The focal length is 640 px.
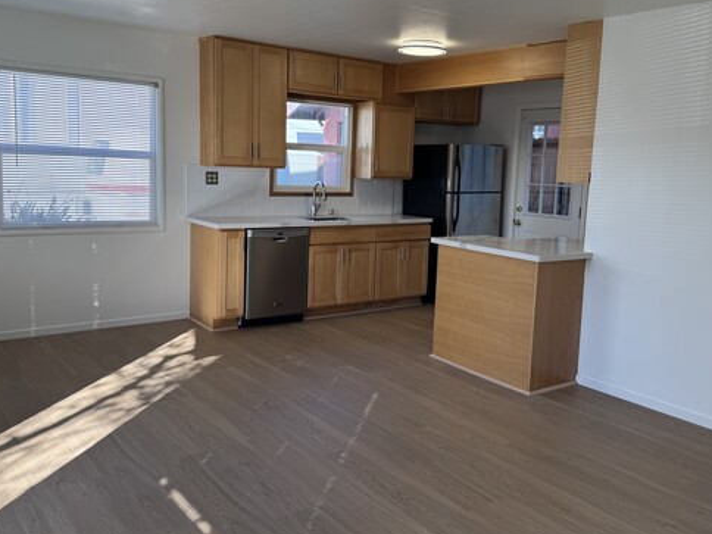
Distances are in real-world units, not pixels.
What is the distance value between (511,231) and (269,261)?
2.73m

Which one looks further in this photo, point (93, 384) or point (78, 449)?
point (93, 384)

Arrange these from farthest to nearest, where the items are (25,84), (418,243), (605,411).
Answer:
(418,243) > (25,84) > (605,411)

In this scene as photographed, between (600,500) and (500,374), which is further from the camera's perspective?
(500,374)

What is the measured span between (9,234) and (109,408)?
1871mm

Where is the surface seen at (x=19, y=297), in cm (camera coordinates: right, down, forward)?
(-247, 22, 484)

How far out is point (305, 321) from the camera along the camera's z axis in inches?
225

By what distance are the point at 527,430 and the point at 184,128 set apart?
11.9 ft

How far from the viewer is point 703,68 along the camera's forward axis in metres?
3.49

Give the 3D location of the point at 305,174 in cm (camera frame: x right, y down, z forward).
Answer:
(-49, -90, 621)

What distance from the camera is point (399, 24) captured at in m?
4.38

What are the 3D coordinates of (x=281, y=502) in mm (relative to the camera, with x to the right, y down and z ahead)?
(-303, 962, 2691)

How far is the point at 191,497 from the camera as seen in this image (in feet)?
8.90

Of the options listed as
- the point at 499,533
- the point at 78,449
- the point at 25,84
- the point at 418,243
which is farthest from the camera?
the point at 418,243

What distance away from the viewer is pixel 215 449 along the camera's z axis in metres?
3.16

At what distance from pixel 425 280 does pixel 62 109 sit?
3580 mm

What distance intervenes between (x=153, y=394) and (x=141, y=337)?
1288 mm

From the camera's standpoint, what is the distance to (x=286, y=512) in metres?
2.62

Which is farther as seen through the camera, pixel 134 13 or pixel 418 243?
pixel 418 243

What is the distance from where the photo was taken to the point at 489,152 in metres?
6.49

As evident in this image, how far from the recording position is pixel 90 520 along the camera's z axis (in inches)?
99.9

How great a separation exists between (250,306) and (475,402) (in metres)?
2.18

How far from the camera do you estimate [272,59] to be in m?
5.48
